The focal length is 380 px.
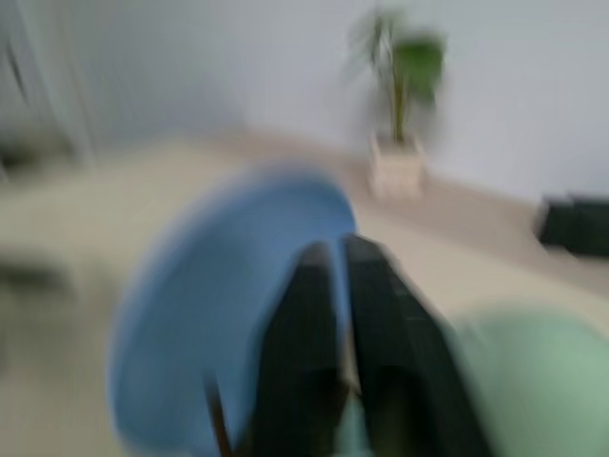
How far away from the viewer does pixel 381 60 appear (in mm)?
595

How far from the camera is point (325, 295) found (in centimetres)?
7.0

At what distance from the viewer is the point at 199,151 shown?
78.8 centimetres

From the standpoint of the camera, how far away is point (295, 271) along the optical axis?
0.076 meters

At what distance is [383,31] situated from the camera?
1.831ft

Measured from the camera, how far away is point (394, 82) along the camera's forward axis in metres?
0.593

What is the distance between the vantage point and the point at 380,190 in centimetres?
62.6

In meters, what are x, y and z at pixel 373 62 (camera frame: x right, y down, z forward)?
(0.115, -0.266, 0.589)

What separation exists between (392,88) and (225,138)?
1.282 ft

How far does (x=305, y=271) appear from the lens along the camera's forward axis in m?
0.075

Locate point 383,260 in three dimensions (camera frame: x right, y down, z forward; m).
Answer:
(0.017, 0.006, 0.079)

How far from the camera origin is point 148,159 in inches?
31.33

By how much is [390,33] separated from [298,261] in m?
0.589

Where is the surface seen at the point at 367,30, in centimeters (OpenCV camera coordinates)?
(10.3, -30.6, 56.9)
